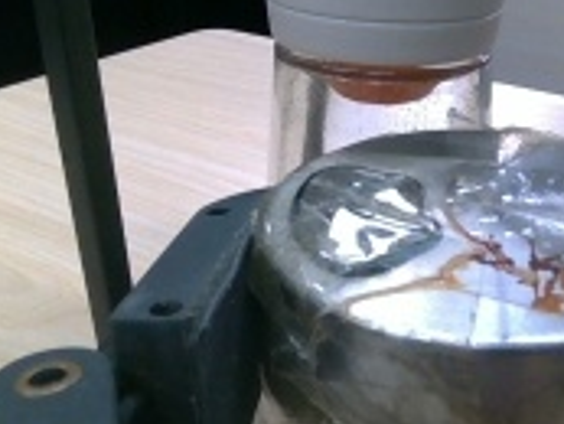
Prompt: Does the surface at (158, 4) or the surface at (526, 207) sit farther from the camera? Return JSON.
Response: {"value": "surface at (158, 4)"}

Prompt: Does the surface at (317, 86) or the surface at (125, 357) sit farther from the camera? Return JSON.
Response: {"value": "surface at (317, 86)"}

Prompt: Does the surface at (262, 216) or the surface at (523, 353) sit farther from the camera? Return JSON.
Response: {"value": "surface at (262, 216)"}

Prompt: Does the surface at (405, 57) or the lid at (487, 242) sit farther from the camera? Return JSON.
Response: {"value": "surface at (405, 57)"}

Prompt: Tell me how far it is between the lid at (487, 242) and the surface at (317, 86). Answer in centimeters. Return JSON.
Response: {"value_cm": 8.4}

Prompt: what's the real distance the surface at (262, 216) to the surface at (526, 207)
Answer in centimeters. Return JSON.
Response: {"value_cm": 3.2}

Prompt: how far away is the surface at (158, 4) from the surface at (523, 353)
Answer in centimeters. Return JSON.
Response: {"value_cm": 161.4}

